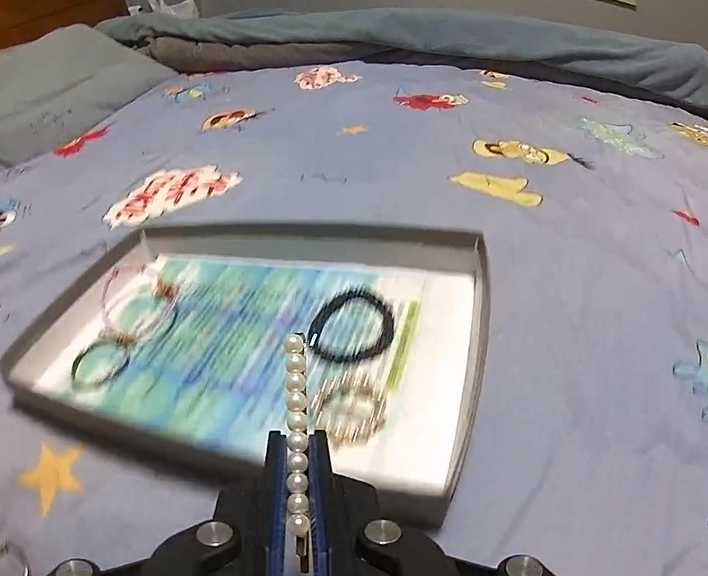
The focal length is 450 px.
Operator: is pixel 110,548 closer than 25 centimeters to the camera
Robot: yes
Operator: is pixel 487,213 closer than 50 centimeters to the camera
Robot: yes
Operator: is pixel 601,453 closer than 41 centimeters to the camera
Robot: yes
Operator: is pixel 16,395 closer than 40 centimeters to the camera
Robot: yes
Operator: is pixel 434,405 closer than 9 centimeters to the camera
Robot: no
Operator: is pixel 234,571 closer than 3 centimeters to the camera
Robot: no
